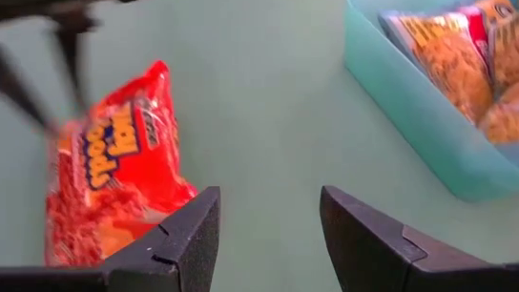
(1) To keep a napkin apart from the teal bin at (x=431, y=114), which side of the photo, right or left, should it be placed on?
Solution: Left.
(2) To blur out the packet at (x=112, y=176) for privacy, which half of the image can stay sharp, left or right?
Solution: Right.
